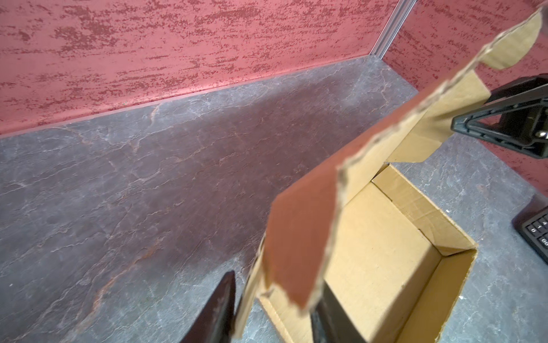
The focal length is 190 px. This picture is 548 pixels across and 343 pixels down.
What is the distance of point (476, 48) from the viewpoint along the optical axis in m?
0.490

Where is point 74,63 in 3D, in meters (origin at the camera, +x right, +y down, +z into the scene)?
(-0.298, -0.151, 0.291)

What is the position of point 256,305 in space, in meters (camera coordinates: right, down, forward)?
(-0.019, 0.156, 0.237)

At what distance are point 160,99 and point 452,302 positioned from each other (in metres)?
0.550

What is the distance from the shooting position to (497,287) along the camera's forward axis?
30.5 centimetres

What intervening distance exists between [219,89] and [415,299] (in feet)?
1.597

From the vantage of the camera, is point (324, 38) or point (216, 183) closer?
point (216, 183)

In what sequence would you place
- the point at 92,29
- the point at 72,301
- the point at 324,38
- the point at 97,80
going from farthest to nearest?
the point at 324,38
the point at 97,80
the point at 92,29
the point at 72,301

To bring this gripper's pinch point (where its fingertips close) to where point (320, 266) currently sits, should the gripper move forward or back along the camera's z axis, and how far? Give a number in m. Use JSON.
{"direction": "back", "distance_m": 0.034}

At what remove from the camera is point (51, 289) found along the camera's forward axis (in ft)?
0.698

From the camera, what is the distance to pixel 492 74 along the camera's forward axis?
48.3 cm

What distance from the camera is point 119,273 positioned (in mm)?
230

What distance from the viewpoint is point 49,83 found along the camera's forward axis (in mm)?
295

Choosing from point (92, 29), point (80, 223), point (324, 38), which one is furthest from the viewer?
point (324, 38)

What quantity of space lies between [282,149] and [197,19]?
10.04 inches

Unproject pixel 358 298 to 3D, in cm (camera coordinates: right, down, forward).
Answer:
(11.8, 16.2, 26.0)

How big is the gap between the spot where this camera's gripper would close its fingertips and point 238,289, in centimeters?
17.8

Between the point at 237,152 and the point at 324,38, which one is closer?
the point at 237,152

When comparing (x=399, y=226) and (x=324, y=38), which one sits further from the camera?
(x=324, y=38)

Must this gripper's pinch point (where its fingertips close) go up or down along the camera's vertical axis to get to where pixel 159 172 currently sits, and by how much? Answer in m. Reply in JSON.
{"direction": "up", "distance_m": 0.047}

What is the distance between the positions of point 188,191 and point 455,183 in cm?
52.4

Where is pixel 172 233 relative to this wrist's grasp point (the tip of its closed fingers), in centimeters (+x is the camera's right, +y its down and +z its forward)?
(-13.5, 2.9, 16.9)

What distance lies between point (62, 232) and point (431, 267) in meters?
0.521

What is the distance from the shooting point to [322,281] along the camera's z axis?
60mm

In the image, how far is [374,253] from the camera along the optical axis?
295 millimetres

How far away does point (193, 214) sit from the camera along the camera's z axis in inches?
11.04

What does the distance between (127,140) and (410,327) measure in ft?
1.594
